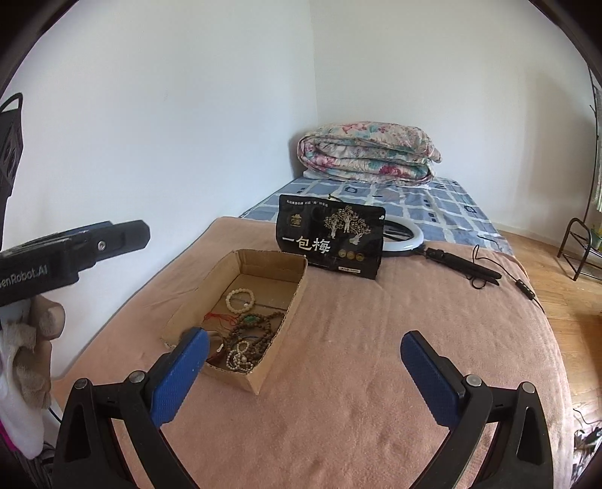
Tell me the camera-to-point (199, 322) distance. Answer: Around 14.9 in.
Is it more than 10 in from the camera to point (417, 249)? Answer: Yes.
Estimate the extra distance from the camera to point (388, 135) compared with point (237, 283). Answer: Around 18.6 in.
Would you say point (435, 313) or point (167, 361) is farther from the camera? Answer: Point (435, 313).
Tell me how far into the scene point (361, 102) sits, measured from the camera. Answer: Around 49.8 in.
